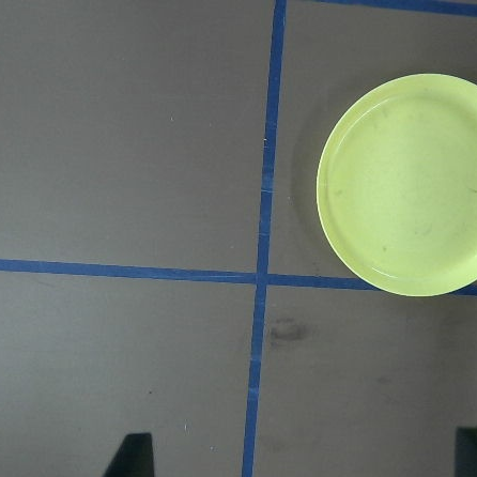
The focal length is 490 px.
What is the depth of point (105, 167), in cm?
41.3
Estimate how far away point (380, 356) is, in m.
0.452
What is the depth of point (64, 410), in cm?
44.2
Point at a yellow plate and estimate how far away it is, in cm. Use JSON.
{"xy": [424, 189], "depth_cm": 43.0}
